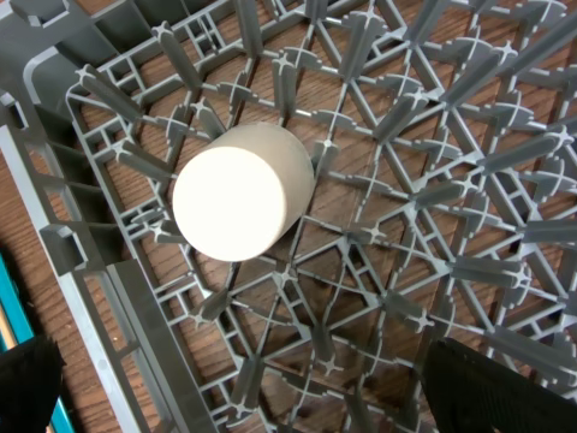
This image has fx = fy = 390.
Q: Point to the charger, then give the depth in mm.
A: Not found.
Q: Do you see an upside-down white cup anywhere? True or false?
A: True.
